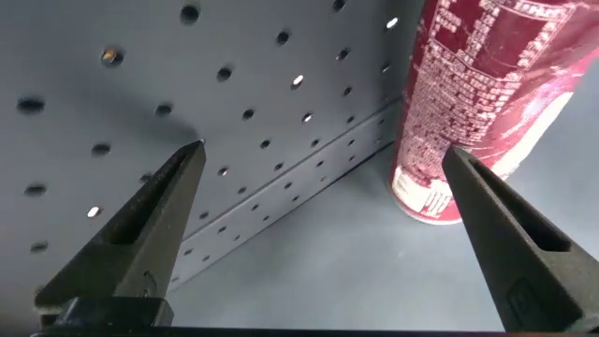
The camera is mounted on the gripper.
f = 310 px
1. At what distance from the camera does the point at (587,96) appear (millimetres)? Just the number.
237
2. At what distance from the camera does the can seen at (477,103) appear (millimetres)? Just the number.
119
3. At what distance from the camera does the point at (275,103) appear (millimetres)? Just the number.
141
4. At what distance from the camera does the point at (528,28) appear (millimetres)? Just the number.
91
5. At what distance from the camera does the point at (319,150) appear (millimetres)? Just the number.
194
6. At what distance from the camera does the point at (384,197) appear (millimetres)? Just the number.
228
